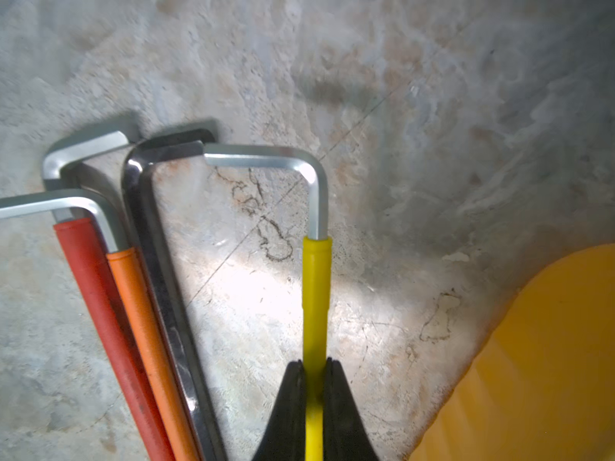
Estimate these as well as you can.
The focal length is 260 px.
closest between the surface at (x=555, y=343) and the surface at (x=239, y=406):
surface at (x=555, y=343)
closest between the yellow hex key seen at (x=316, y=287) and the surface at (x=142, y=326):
yellow hex key seen at (x=316, y=287)
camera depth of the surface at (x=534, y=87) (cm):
10.1
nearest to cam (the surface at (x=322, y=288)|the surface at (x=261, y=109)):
surface at (x=322, y=288)
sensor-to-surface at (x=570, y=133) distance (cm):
10.3
